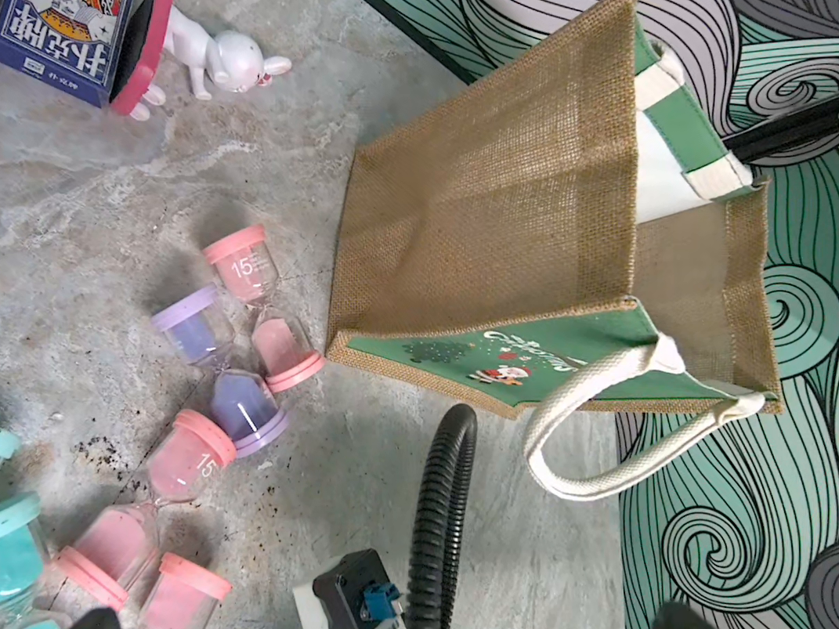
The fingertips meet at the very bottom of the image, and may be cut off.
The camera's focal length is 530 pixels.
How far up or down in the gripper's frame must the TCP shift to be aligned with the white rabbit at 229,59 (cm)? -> up by 7.6 centimeters
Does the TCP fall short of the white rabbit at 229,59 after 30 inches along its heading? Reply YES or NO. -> NO
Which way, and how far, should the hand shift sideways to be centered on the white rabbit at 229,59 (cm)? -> left by 10.5 centimeters
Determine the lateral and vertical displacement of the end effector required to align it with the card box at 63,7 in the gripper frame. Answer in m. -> left by 0.187 meters, up by 0.104 meters
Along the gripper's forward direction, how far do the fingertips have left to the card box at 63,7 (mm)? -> around 290 millimeters
